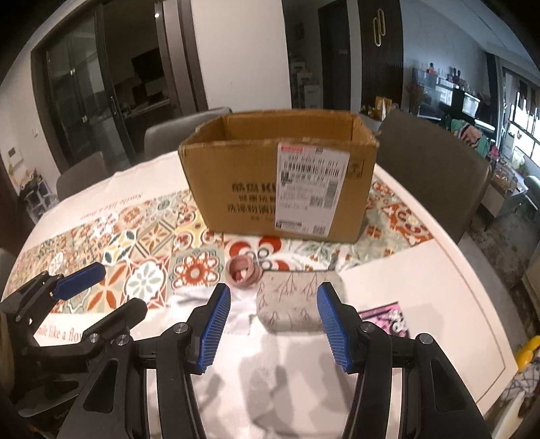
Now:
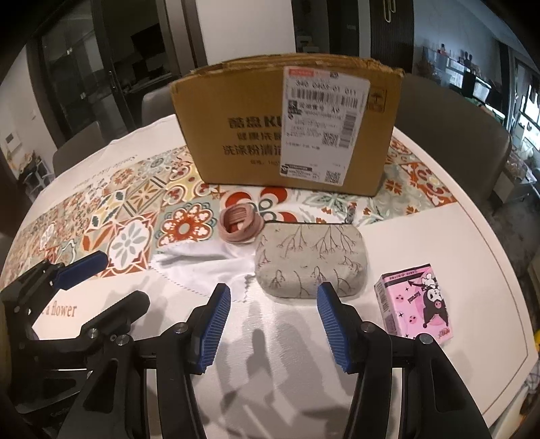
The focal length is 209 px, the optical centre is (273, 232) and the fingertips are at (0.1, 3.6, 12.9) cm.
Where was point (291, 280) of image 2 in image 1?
[284, 319]
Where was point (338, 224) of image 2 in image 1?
[322, 271]
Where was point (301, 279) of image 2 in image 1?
[292, 318]
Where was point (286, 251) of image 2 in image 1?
[280, 295]
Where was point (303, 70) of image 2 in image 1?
[294, 147]
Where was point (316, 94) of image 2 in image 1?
[304, 166]
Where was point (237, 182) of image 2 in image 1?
[238, 232]
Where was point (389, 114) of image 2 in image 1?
[365, 178]
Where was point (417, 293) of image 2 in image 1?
[384, 326]
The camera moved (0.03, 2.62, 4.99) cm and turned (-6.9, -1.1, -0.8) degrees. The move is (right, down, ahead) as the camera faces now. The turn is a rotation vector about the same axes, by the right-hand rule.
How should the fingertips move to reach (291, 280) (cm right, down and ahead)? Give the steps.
Match in image 1: (284, 319)
Lens distortion: too large to triangulate
Depth ~ 15.0 cm
Right of the camera = (x - centre x) * depth / focal length = (291 - 273) * 15.0 / 209 = 1.3 cm
Down from the camera = (y - centre y) * depth / focal length = (280 - 232) * 15.0 / 209 = 3.4 cm
From the fingertips = (right, down, depth) - fingertips = (1.3, 3.4, 15.0) - (0.1, 3.6, 12.9) = (1.2, -0.2, 2.1) cm
Between the fingers? no
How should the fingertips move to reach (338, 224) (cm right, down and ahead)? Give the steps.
Match in image 1: (322, 271)
Lens distortion: too large to triangulate
Depth ~ 20.0 cm
Right of the camera ~ 6.5 cm
Down from the camera ~ -0.8 cm
From the fingertips = (right, down, depth) - fingertips = (6.5, -0.8, 20.0) - (0.1, 3.6, 12.9) = (6.4, -4.4, 7.1) cm
Between the fingers? no
